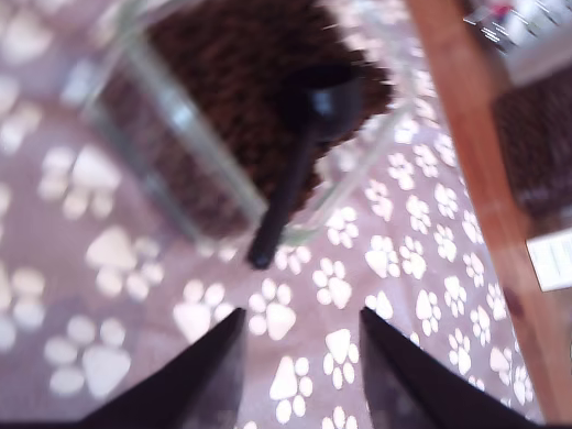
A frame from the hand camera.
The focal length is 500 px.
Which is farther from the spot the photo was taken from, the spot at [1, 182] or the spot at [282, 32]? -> The spot at [282, 32]
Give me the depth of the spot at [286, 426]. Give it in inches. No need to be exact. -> Roughly 10 inches
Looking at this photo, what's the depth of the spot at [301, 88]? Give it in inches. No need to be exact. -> Roughly 10 inches
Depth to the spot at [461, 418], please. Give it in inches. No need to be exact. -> Roughly 3 inches
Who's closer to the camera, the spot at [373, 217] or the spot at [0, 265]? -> The spot at [0, 265]
